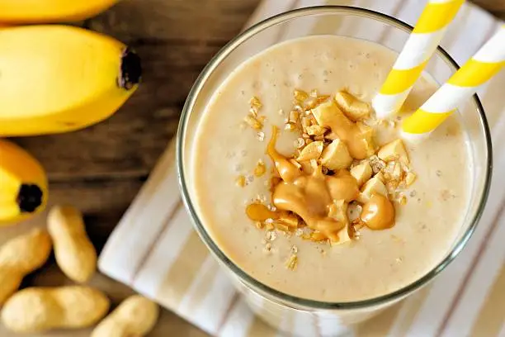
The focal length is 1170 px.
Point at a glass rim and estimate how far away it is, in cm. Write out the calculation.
Location: (240, 271)
Edges: (223, 48), (423, 283)
Span in pixels = sqrt((423 - 223)**2 + (283 - 48)**2) = 309 px
Real span ~ 8.1 cm
Distance from the camera = focal length * real span / span in pixels = 1170 * 8.1 / 309 = 30.7 cm
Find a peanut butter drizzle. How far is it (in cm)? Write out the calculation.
Location: (310, 192)
Edges: (267, 152), (345, 224)
Span in pixels = sqrt((345 - 267)**2 + (224 - 152)**2) = 106 px
Real span ~ 2.7 cm
Distance from the camera = focal length * real span / span in pixels = 1170 * 2.7 / 106 = 29.8 cm
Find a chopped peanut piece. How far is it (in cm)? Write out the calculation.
Location: (352, 106)
Edges: (335, 94), (368, 116)
Span in pixels = sqrt((368 - 335)**2 + (116 - 94)**2) = 40 px
Real span ~ 1.1 cm
Distance from the camera = focal length * real span / span in pixels = 1170 * 1.1 / 40 = 32.2 cm
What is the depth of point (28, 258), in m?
0.368
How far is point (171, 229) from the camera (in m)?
0.361
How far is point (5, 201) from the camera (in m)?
0.356
